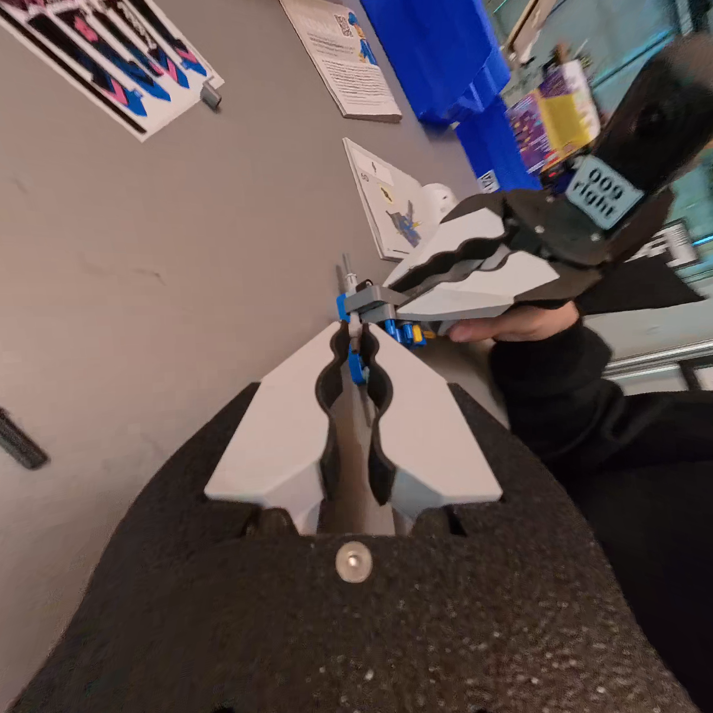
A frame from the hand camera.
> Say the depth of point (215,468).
7.0 cm
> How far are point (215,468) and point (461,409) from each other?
6.6 cm
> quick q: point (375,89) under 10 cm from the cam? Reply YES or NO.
NO
